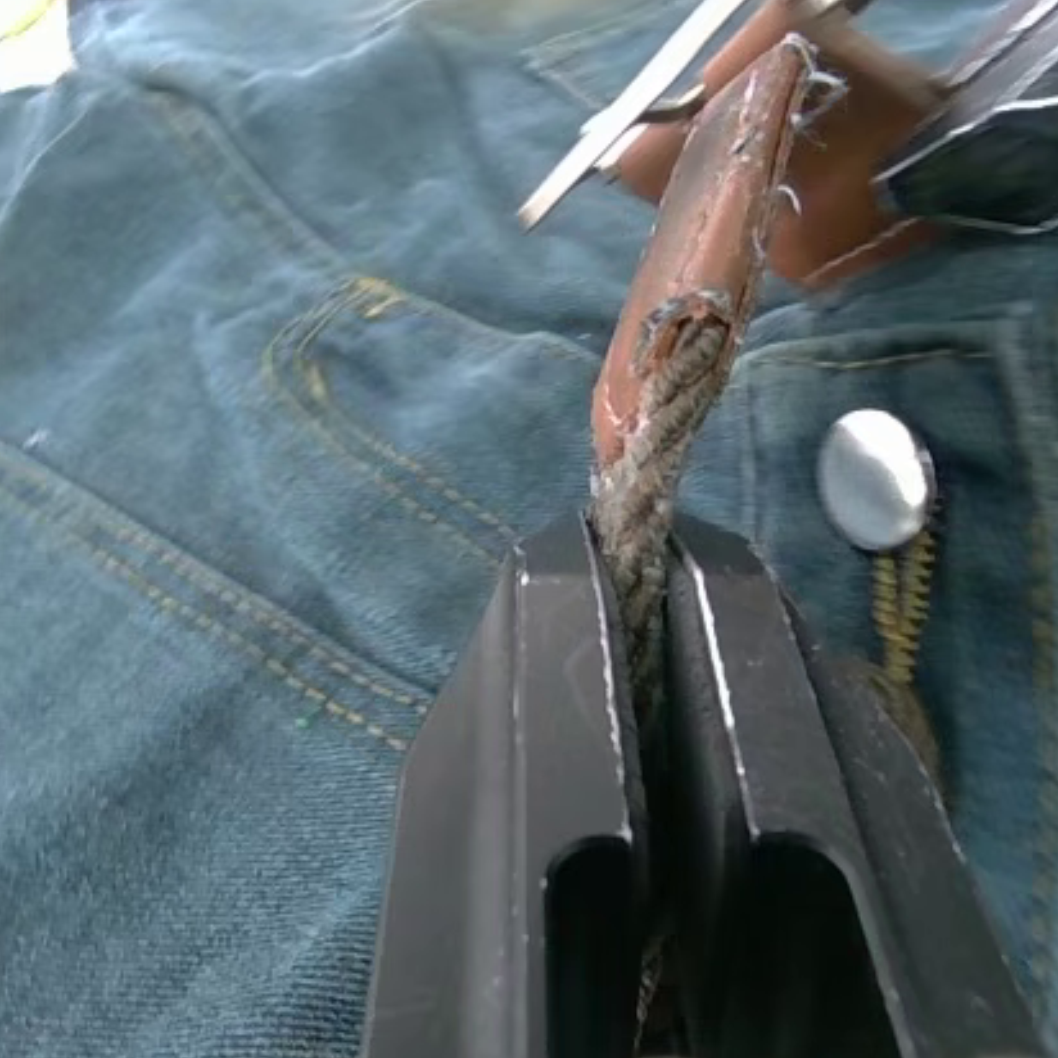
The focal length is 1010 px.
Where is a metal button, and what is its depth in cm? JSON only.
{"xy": [874, 458], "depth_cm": 13.3}
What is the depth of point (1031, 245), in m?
0.13
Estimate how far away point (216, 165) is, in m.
0.27
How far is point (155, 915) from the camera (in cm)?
13.8
